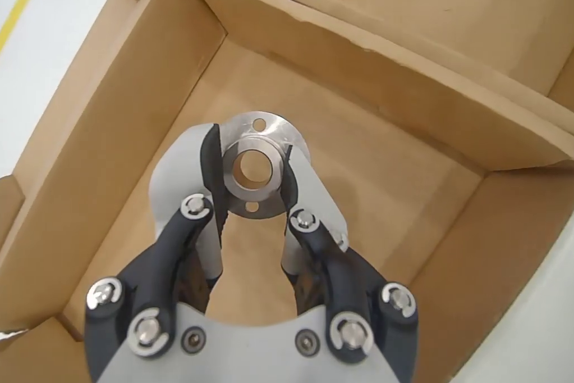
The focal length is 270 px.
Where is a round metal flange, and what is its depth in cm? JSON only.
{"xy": [265, 132], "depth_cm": 13.0}
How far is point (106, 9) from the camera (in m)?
0.352
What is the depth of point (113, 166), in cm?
20.2
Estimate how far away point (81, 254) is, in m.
0.221
